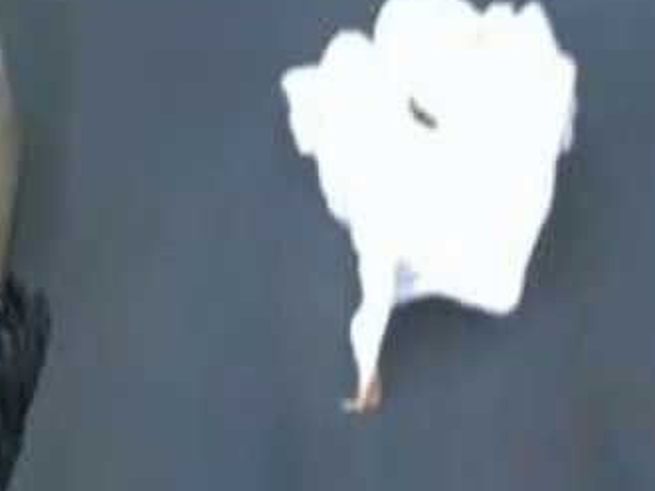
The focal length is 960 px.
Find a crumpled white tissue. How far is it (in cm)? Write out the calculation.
Location: (438, 149)
Endpoints: (327, 210), (561, 160)
Size in the image = √((561 - 327)² + (210 - 160)²) = 239 px
Real size ≈ 4.7 cm
Distance from the camera = focal length × real size / size in the image = 960 × 4.7 / 239 = 18.9 cm
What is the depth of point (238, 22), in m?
0.226
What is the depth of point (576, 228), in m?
0.201
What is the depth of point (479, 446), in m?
0.179
